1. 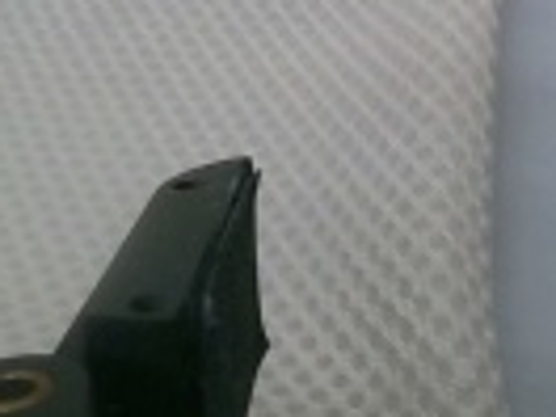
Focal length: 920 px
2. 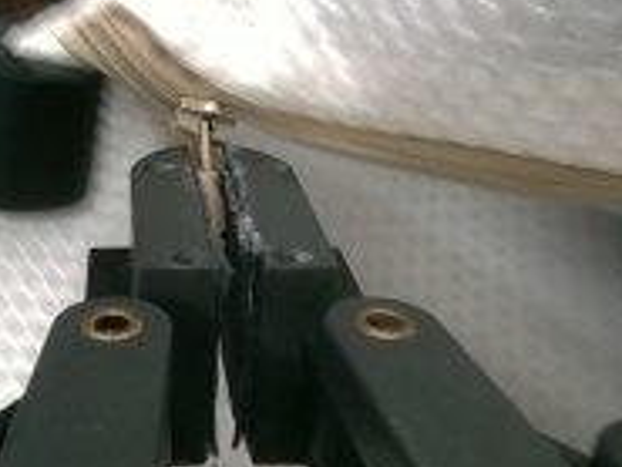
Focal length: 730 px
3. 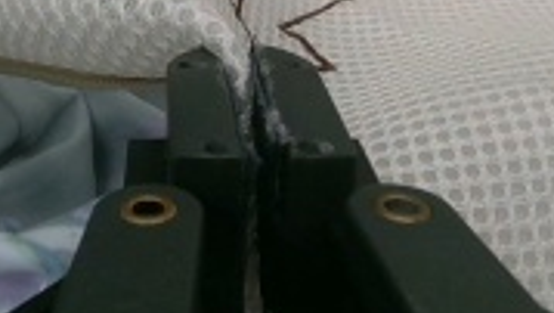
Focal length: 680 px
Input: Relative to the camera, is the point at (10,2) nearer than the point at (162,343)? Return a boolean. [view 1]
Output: false
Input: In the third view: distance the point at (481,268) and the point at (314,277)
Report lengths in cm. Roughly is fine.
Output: 2 centimetres
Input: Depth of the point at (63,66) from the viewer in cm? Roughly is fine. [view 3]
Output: 13 centimetres
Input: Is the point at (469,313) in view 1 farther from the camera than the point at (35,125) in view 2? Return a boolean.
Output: true
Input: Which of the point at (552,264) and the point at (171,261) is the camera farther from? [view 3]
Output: the point at (552,264)
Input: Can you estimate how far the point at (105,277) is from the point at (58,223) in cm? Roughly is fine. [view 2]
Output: 4 centimetres
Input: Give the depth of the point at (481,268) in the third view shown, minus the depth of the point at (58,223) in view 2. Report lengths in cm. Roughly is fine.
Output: -5 centimetres
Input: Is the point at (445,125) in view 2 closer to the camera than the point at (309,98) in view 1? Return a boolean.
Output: true
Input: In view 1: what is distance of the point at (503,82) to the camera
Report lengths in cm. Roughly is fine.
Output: 16 centimetres
